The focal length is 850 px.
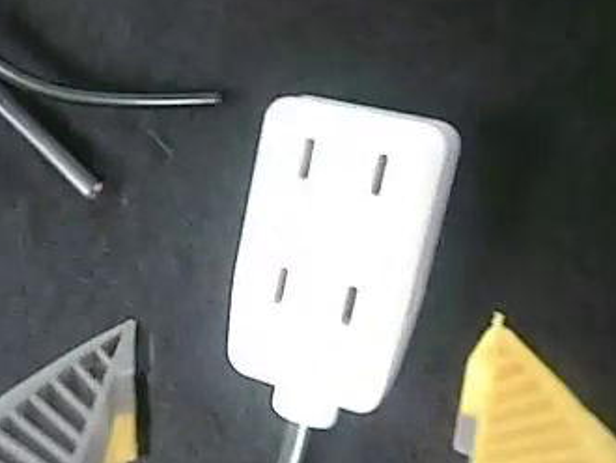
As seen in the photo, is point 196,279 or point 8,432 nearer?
point 8,432

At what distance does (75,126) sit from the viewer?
16.4 centimetres

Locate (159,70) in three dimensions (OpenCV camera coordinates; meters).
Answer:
(-0.028, -0.031, 0.159)

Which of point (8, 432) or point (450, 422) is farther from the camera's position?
point (450, 422)

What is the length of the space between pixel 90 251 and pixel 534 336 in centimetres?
8.3

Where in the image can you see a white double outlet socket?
[344,245]

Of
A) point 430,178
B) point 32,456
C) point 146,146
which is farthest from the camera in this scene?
point 146,146

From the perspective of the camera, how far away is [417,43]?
0.491 ft

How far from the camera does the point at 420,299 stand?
0.15 m

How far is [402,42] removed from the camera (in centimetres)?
15.0

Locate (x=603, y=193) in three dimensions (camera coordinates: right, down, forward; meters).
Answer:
(0.047, -0.006, 0.147)

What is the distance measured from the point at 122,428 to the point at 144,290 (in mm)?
57

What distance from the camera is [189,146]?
159mm

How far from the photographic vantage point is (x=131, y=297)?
6.53 inches

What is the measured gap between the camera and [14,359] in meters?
0.17

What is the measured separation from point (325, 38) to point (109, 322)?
0.229 ft

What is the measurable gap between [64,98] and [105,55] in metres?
0.01

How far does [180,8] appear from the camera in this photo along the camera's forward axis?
0.512ft
